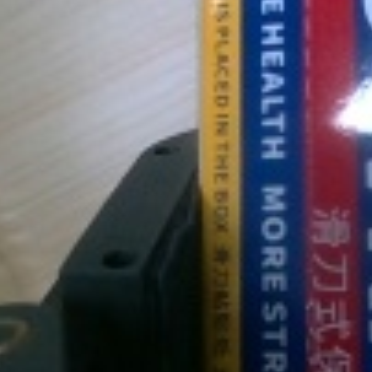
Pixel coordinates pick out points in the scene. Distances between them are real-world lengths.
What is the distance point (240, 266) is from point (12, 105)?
22.4 cm

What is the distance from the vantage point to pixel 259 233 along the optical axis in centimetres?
8.4

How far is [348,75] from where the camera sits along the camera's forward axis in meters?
0.084

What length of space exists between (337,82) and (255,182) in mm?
14

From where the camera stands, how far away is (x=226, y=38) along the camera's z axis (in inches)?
3.43

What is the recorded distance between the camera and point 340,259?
3.23 inches

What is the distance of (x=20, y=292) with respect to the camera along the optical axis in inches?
11.56

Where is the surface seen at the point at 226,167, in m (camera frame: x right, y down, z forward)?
(0.005, -0.002, 0.086)

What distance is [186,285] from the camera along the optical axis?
81 mm

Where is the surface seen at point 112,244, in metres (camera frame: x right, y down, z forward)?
(-0.006, 0.005, 0.077)

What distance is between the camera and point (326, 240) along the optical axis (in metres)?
0.083

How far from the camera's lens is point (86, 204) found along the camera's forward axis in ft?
0.968

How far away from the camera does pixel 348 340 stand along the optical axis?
0.081 metres

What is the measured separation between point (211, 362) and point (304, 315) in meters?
0.011

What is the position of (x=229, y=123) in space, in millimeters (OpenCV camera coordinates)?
(5, -7, 86)
